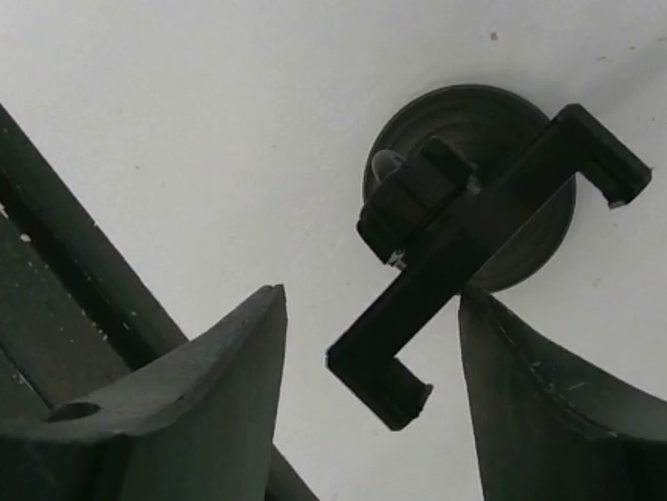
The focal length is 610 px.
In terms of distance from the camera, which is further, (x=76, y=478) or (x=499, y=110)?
(x=499, y=110)

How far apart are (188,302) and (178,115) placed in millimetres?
111

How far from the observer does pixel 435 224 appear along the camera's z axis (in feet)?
0.451

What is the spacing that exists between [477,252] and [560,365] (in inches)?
1.81

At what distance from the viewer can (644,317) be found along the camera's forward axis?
1.053 feet

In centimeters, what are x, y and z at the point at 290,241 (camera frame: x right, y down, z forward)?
(-2.5, -0.5, 35.4)

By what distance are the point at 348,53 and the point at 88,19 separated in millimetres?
156

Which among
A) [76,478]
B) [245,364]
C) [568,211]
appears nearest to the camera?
[76,478]

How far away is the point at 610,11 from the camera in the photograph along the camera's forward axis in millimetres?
298

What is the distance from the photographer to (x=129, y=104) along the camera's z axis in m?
0.360

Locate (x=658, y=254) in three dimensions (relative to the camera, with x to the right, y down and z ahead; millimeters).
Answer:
(175, 2, 314)

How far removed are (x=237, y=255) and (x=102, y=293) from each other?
0.290 feet

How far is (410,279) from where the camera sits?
13.7cm

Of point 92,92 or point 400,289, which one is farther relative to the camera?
point 92,92

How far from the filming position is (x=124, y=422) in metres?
0.070

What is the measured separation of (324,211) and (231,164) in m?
0.060

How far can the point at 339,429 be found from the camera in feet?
1.207

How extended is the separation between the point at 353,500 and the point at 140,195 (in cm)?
22.5

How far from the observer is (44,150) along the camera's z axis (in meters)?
0.374

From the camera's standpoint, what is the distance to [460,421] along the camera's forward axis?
1.155 feet

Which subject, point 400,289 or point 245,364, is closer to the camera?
point 245,364

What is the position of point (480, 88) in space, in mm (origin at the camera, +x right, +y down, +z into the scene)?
(77, -85, 311)

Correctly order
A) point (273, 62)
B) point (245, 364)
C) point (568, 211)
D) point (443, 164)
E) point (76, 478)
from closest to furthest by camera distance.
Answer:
1. point (76, 478)
2. point (245, 364)
3. point (443, 164)
4. point (568, 211)
5. point (273, 62)
